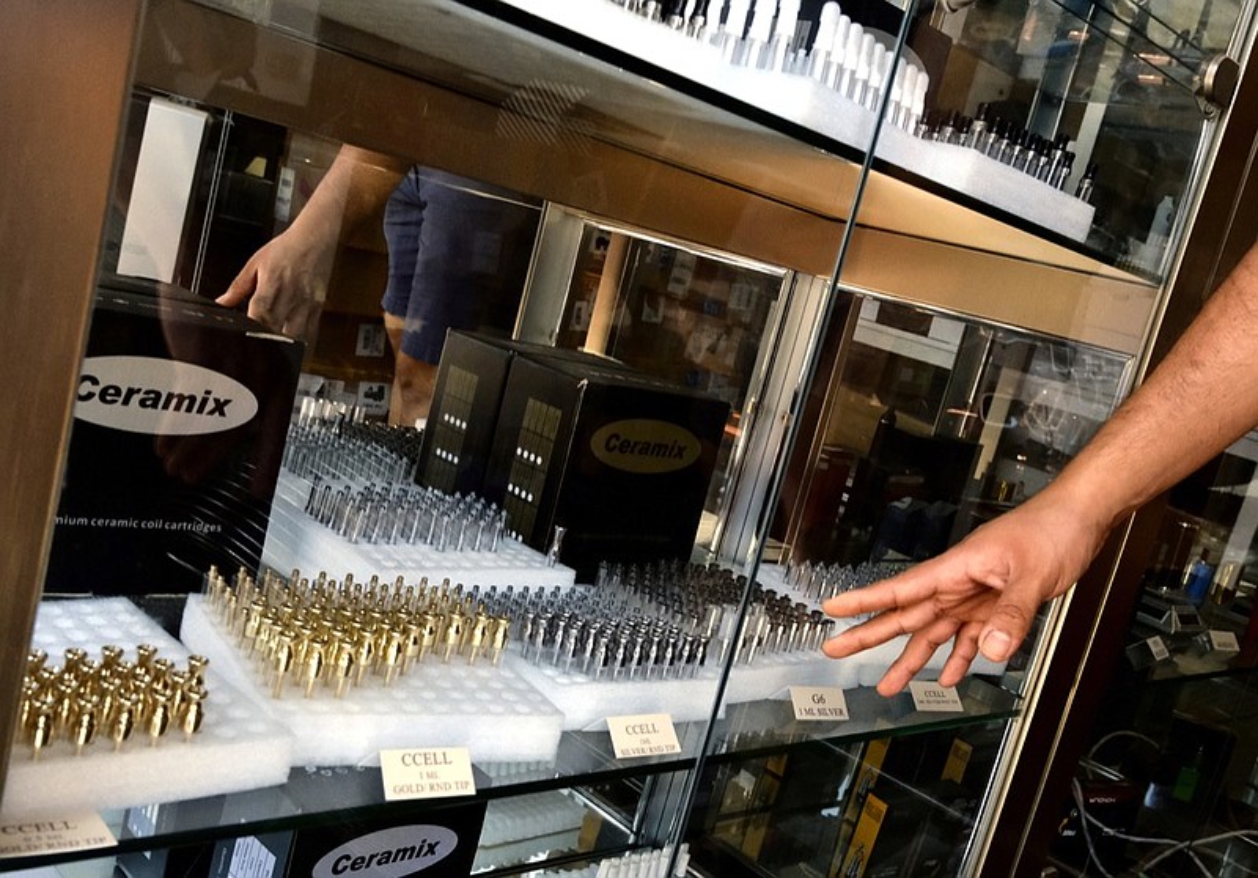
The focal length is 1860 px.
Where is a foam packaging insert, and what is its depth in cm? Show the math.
Location: (395, 705)
Edge pixels: (181, 636), (559, 734)
Apparent size = √((559 − 181)² + (734 − 636)²) = 390 px
Actual size ≈ 20.8 cm
Distance = focal length × actual size / apparent size = 1860 × 20.8 / 390 = 99.2 cm
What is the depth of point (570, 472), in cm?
117.7
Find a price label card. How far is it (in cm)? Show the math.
Location: (426, 773)
Edge pixels: (381, 774), (470, 773)
Apparent size = √((470 − 381)² + (774 − 773)²) = 89 px
Actual size ≈ 4.7 cm
Distance = focal length × actual size / apparent size = 1860 × 4.7 / 89 = 98.2 cm
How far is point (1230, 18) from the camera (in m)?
1.320
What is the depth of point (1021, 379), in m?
1.377
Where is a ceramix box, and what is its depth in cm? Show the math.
Location: (169, 444)
Edge pixels: (128, 592), (209, 302)
Apparent size = √((209 − 128)² + (592 − 302)²) = 301 px
Actual size ≈ 15.6 cm
Distance = focal length × actual size / apparent size = 1860 × 15.6 / 301 = 96.4 cm
